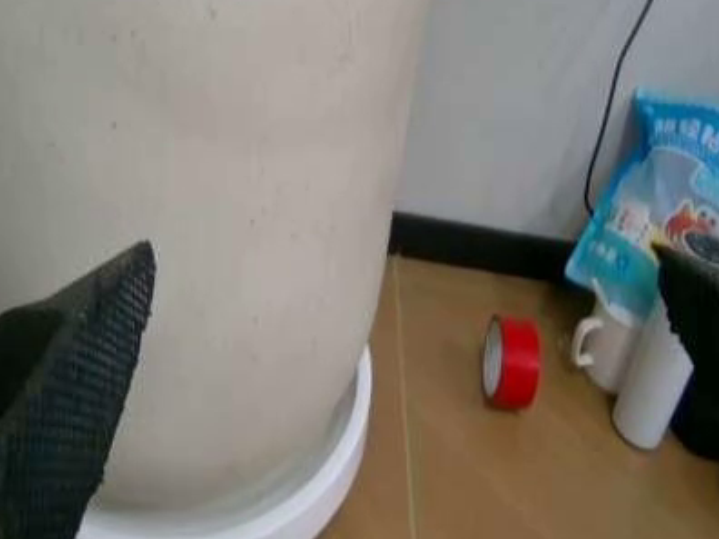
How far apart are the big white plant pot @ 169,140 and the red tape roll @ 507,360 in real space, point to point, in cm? I get 54.7 centimetres.
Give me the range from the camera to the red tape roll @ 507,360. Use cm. It's roughly 76.1 centimetres from the lens.
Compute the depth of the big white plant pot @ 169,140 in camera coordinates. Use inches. Around 12.7 inches.
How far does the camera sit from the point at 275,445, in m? It's about 0.480 metres away.
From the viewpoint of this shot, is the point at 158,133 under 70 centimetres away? yes
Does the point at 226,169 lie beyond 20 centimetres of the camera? yes
